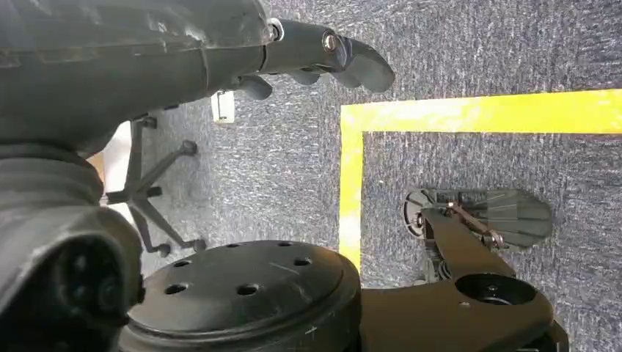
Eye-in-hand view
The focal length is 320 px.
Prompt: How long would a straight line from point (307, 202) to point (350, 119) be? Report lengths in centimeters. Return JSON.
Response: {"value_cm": 24.2}

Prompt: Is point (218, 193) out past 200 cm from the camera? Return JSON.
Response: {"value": false}

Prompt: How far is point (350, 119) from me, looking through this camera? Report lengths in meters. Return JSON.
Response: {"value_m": 0.668}

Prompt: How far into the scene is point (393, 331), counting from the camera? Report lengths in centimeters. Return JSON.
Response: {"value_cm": 16.0}

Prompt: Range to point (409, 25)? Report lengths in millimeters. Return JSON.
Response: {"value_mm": 551}

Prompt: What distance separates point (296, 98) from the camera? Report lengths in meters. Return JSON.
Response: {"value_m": 0.763}

